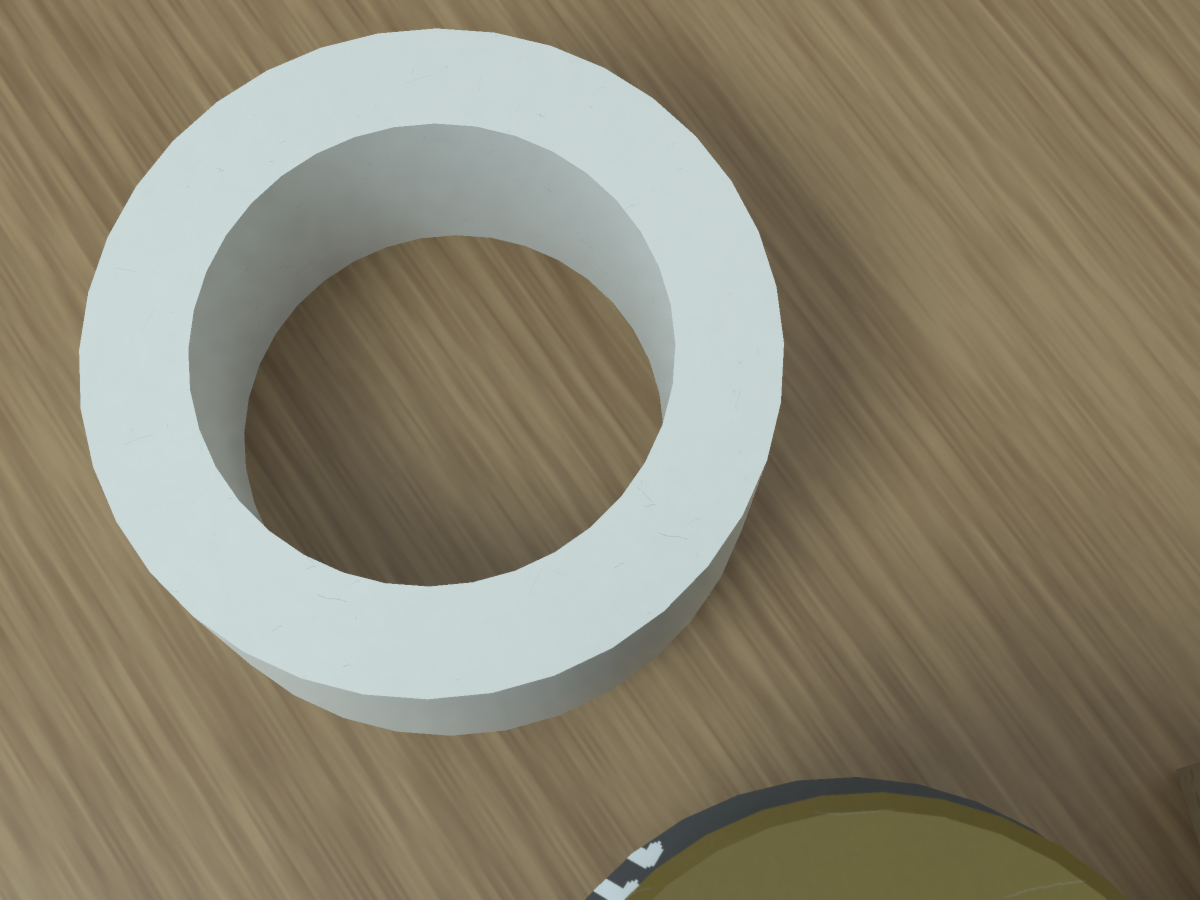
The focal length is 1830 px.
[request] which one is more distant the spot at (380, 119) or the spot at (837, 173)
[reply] the spot at (837, 173)
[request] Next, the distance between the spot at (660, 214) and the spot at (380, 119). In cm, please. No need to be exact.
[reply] 5 cm
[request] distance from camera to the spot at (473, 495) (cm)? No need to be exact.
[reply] 33 cm
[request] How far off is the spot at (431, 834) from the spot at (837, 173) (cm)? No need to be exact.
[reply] 14 cm
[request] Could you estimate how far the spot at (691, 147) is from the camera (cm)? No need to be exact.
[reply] 30 cm
